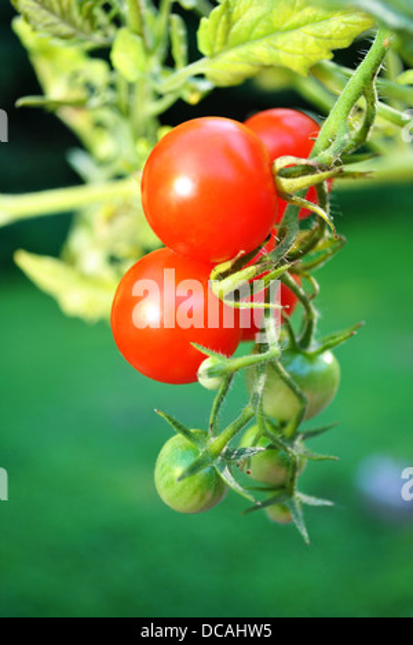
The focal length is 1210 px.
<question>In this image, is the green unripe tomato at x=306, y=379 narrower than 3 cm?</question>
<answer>yes</answer>
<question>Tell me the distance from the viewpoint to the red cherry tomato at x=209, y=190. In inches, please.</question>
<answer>Its depth is about 9.1 in.</answer>
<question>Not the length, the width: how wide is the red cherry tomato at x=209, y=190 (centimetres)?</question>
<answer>I'd say 2.7 cm.</answer>
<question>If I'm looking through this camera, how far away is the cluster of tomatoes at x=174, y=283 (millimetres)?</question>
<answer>It's roughly 242 mm from the lens.</answer>
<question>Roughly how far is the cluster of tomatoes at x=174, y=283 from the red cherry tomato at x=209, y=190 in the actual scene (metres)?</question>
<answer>roughly 0.022 m</answer>
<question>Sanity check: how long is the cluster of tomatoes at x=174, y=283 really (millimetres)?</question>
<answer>Somewhere around 77 mm.</answer>
